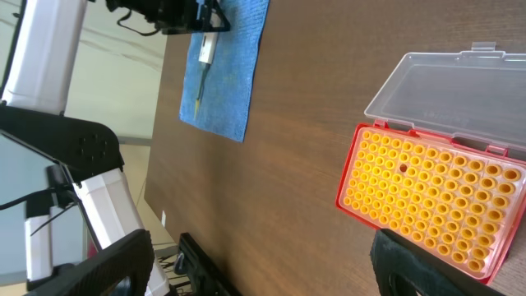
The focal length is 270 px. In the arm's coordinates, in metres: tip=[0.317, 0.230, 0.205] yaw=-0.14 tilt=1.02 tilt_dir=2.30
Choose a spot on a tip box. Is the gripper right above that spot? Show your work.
Tip box: pixel (436, 206)
Spot straight below the gripper: (430, 208)
Error right in the picture ≈ 0.003 m
Error up in the picture ≈ 0.001 m
Picture right, in the arm's axes = (cos(yaw), sin(yaw)) = (cos(-0.14), sin(-0.14)) = (0.990, -0.140)
Picture up, in the arm's axes = (-sin(yaw), cos(yaw)) = (0.140, 0.990)
Move = error right × picture right + error up × picture up = 0.003 × (0.990, -0.140) + 0.001 × (0.140, 0.990) = (0.003, 0.001) m
Target = tip + move = (0.317, 0.230) + (0.003, 0.001) = (0.320, 0.231) m
Distance to move = √(0.003² + 0.001²) = 0.003 m
Lined up (within 0.02 m)? 0.003 < 0.02, so yes
